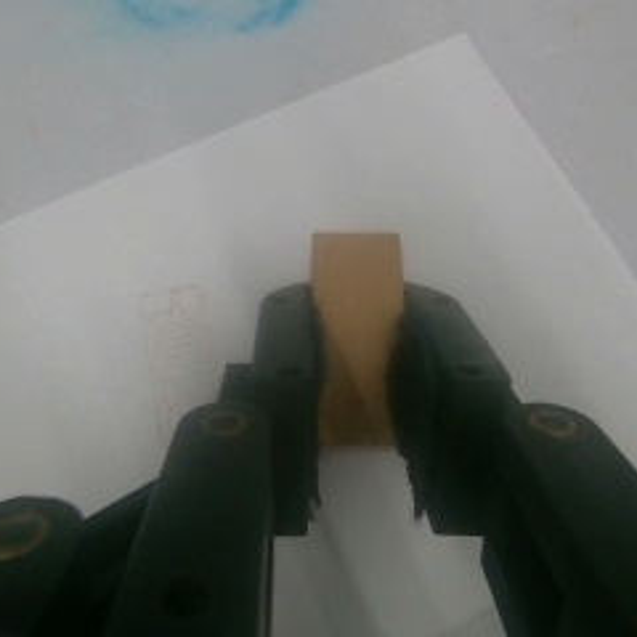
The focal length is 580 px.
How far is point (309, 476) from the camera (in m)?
0.080
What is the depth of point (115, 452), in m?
0.108
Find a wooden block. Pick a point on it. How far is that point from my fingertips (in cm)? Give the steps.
Where the fingertips would meet: at (352, 362), depth ≈ 11.2 cm
Wooden block: at (356, 258), depth ≈ 9.8 cm
Ahead = object depth - fingertip depth = 9.8 - 11.2 = -1.4 cm
Right of the fingertips ≈ 0.0 cm
Down from the fingertips ≈ -1.9 cm
Distance = sqrt(ahead^2 + right^2 + down^2) = sqrt((-1.4)^2 + 0.0^2 + (-1.9)^2) = 2.4 cm
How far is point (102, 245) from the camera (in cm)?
11.9
